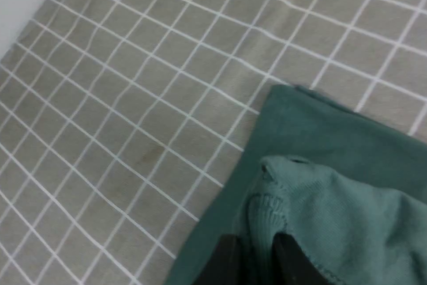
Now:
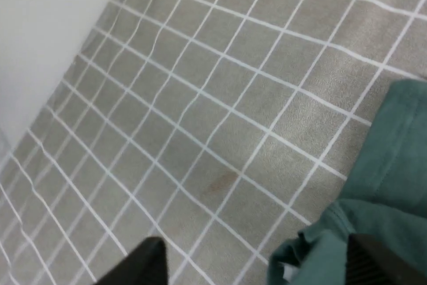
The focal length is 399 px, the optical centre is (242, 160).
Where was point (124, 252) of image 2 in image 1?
[67, 215]
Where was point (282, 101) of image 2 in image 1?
[199, 94]
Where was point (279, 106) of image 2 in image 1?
[197, 98]
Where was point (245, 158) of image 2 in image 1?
[170, 136]
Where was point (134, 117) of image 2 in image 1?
[73, 101]
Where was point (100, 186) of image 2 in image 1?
[42, 160]
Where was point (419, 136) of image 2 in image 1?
[287, 122]
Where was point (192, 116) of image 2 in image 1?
[125, 102]
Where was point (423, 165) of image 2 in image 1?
[289, 141]
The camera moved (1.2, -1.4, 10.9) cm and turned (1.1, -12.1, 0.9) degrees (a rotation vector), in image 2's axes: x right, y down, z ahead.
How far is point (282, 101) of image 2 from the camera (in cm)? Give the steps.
Same point in image 1: (199, 94)
Lens distortion: small
Corrected for the turn = (199, 94) rotated by (-1.1, 12.1, -0.9) degrees = (283, 102)
Parallax in x = 283 - 282 = 1 px, too small to triangulate
Estimated depth ~ 30.5 cm
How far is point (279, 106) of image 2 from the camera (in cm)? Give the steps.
Same point in image 1: (197, 98)
Lens distortion: small
Corrected for the turn = (197, 98) rotated by (-1.1, 12.1, -0.9) degrees = (281, 106)
Parallax in x = 281 - 279 = 2 px, too small to triangulate
Estimated depth ~ 30.5 cm
